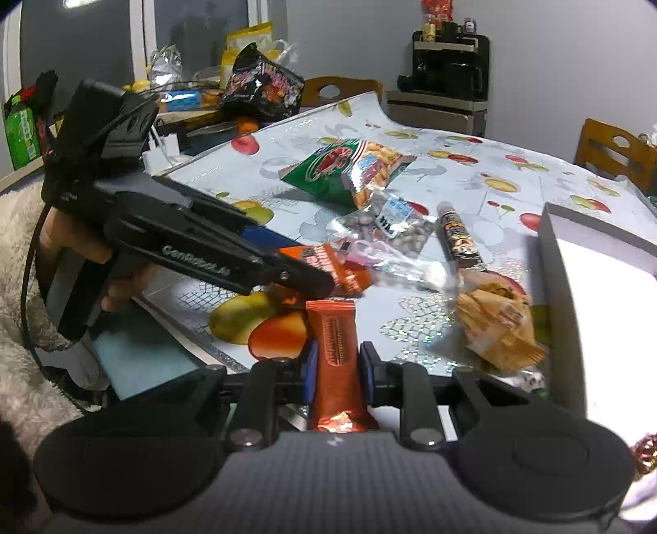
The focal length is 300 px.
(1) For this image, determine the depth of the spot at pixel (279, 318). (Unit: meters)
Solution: 0.210 m or so.
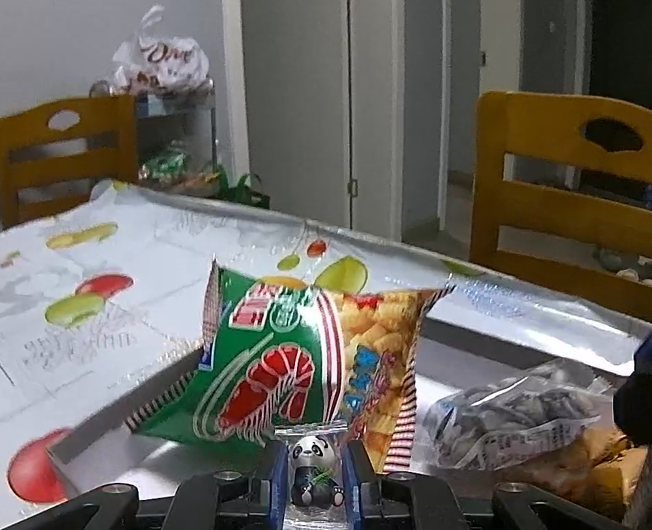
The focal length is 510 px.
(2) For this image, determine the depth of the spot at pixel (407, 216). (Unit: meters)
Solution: 2.668 m or so.
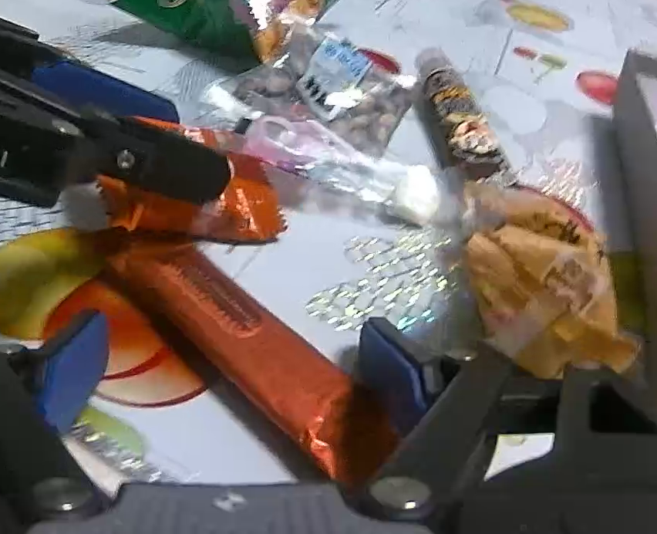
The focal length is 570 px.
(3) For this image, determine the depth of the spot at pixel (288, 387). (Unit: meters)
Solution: 0.145 m or so.
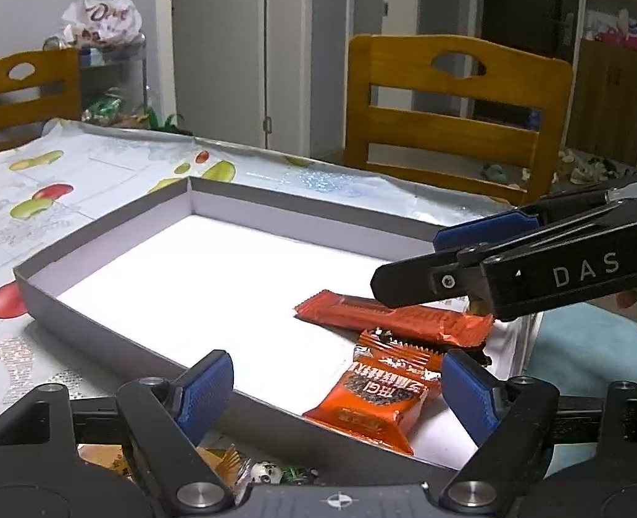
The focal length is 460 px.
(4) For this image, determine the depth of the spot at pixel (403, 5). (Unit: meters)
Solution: 3.049 m or so.
